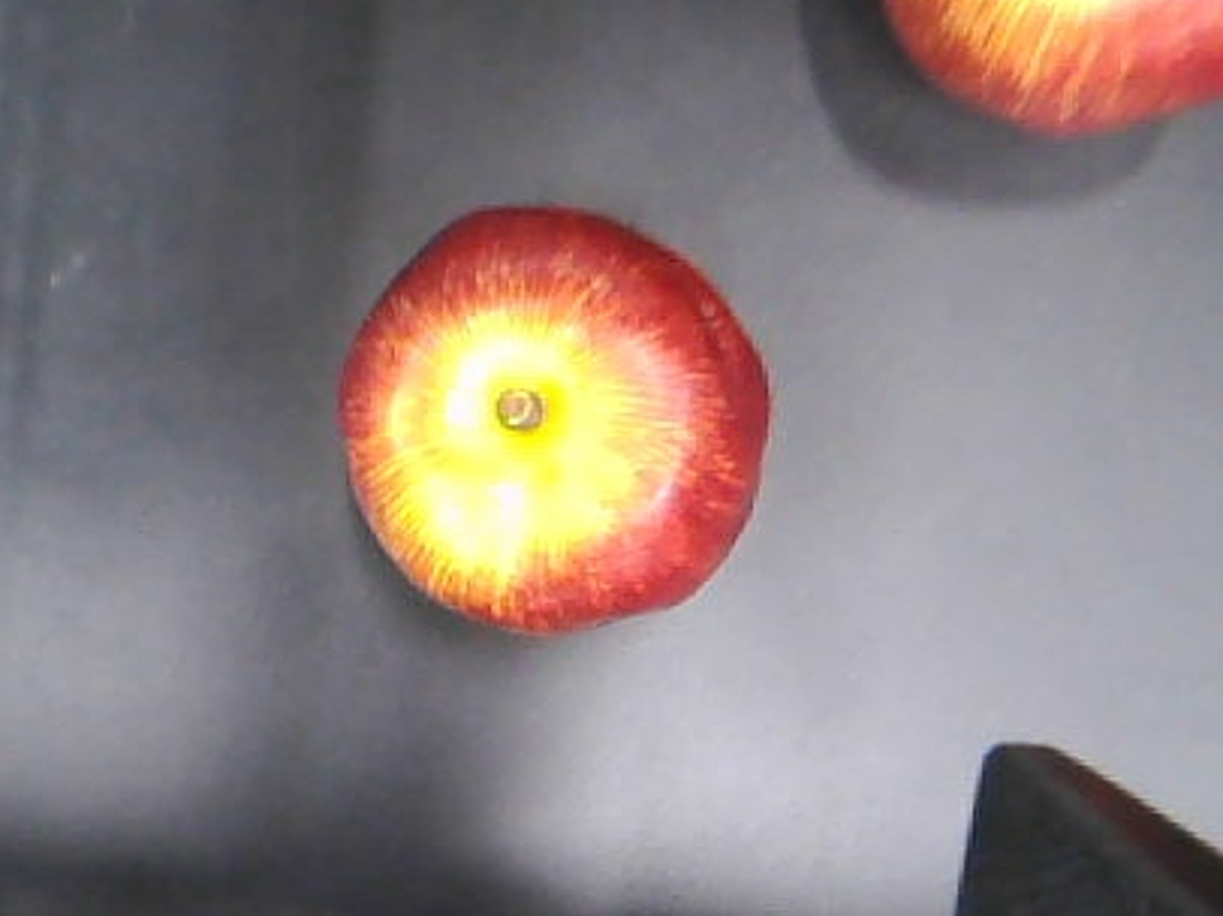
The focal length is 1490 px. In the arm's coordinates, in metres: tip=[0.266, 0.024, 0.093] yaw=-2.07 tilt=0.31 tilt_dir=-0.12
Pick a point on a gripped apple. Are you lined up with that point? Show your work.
Gripped apple: pixel (555, 399)
Going straight down, the gripper lands at: (530, 614)
Gap right in the image ≈ 0.004 m
Gap up in the image ≈ 0.035 m
Image right, in the arm's axes = (cos(yaw), sin(yaw)) = (cos(-2.07), sin(-2.07)) = (-0.479, -0.878)
Image up, in the arm's axes = (-sin(yaw), cos(yaw)) = (0.878, -0.479)
Move = gap right · image right + gap up · image up = 0.004 · (-0.479, -0.878) + 0.035 · (0.878, -0.479) = (0.029, -0.020) m
New position = tip + move = (0.266, 0.024) + (0.029, -0.020) = (0.295, 0.004) m
Distance to move = √(0.029² + (-0.020)²) = 0.035 m
Lined up (within 0.02 m)? 0.035 ≥ 0.02, so no
